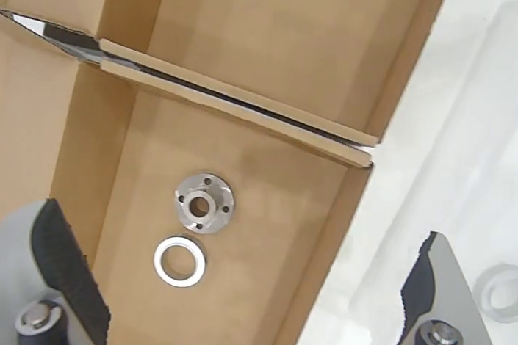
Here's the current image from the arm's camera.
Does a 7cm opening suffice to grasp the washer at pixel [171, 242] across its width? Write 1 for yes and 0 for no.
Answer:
1
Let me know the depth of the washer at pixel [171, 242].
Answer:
The distance between the lens and the washer at pixel [171, 242] is 32.9cm.
